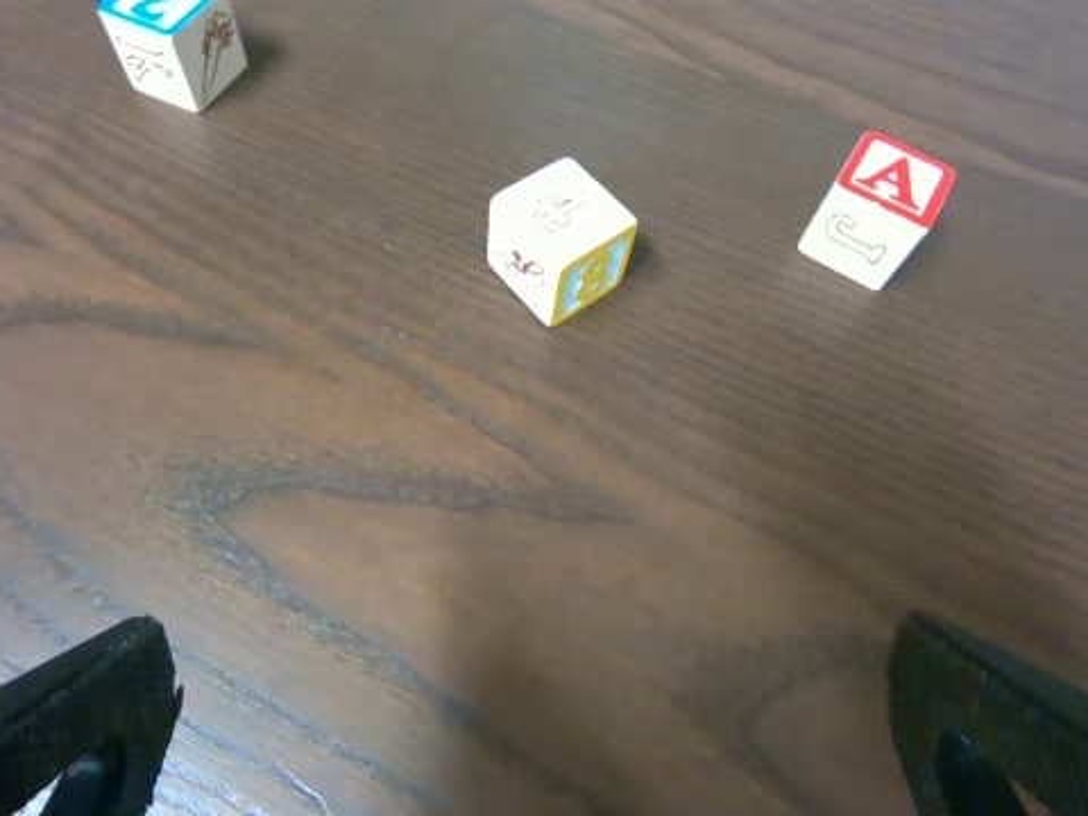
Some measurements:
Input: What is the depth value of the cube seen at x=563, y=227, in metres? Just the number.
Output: 0.202
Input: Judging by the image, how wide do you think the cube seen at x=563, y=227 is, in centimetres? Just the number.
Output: 4.3
